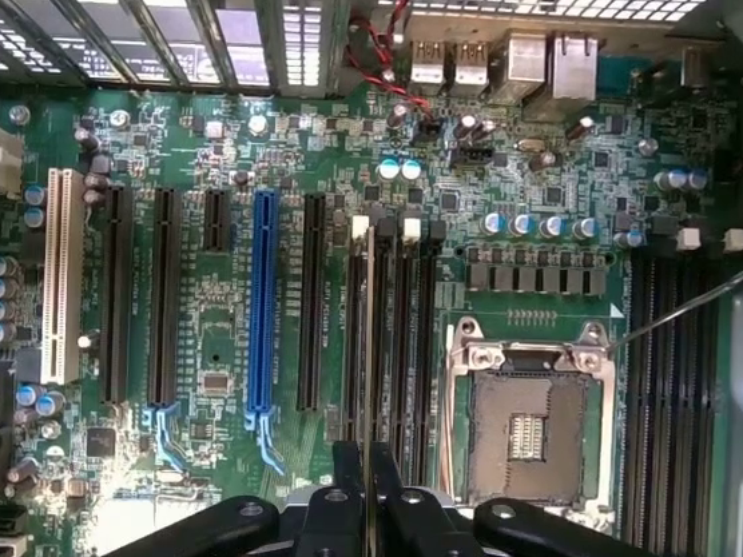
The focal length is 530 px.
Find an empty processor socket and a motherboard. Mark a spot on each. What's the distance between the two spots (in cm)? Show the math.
Empty processor socket: pixel (527, 433), depth ~ 22.6 cm
Motherboard: pixel (215, 331), depth ~ 22.3 cm
Gap in the image plane ~ 14.1 cm
Depth gap = 22.6 - 22.3 = 0.3 cm
Total distance = sqrt(gap in the image plane**2 + depth gap**2) = sqrt(14.1**2 + 0.3**2) = 14.1 cm
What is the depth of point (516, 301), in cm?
22.7
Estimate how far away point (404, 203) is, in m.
0.225
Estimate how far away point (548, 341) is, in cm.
22.6
